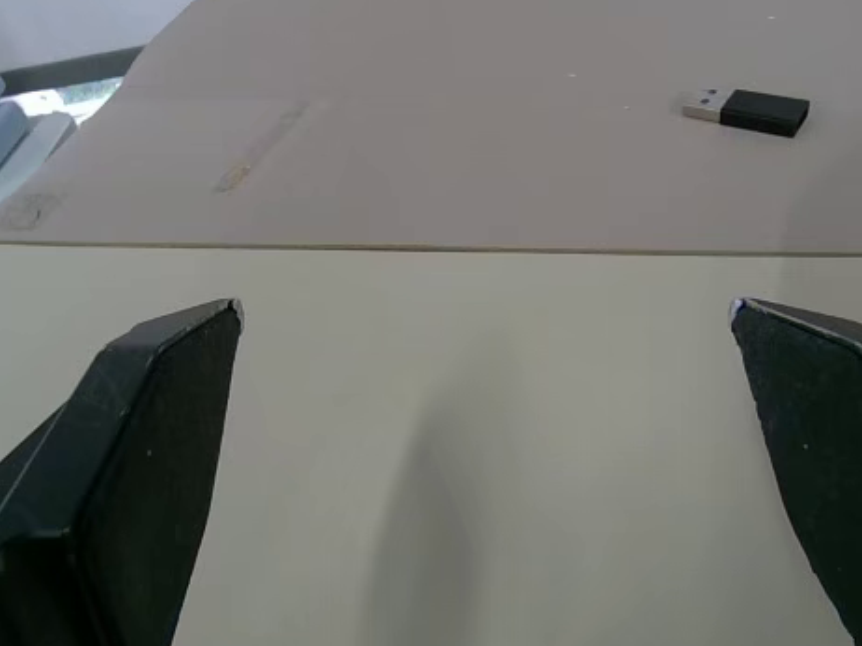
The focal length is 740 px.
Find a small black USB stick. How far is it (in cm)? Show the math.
Position in the image: (747, 109)
Edges: (681, 99), (805, 120)
Apparent span = √((805 − 681)² + (120 − 99)²) = 126 px
Real span ≈ 3.9 cm
Distance from the camera = focal length × real span / apparent span = 740 × 3.9 / 126 = 22.9 cm
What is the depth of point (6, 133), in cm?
71.4
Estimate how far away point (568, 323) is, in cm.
18.4
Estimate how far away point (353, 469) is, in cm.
16.3
